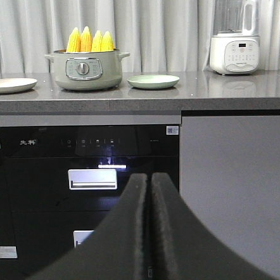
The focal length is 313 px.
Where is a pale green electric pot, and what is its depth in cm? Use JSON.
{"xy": [83, 71], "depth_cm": 103.1}
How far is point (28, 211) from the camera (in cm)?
110.5
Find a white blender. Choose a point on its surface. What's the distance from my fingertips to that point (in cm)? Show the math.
Where the fingertips would meet: at (151, 196), depth: about 12.0 cm
White blender: at (235, 33), depth: about 137.8 cm
Forward = object depth - fingertip depth = 137.8 - 12.0 = 125.8 cm
Right of the fingertips: about 37.1 cm
Down from the fingertips: about -40.2 cm
Distance = sqrt(forward^2 + right^2 + down^2) = sqrt(125.8^2 + 37.1^2 + (-40.2)^2) = 137.2 cm
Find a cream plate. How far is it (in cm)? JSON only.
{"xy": [7, 85], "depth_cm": 116.7}
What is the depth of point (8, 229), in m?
1.124
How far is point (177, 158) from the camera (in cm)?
104.3
